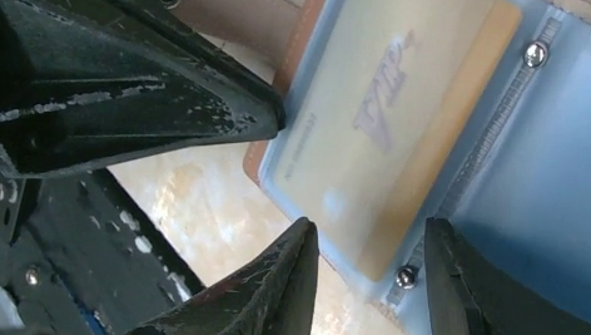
Prompt: Check: the surface at column 210, row 111 nearer than 36 cm to camera?
Response: yes

Prompt: How much distance separates the camera from the surface at column 351, row 216? Round it.
Response: 16 cm

Prompt: which is deeper the surface at column 500, row 197 or the surface at column 117, row 141
Response: the surface at column 117, row 141

Prompt: What's the camera-distance offset of the surface at column 24, row 187 beyond the surface at column 487, row 285? Round it.
Response: 23 cm

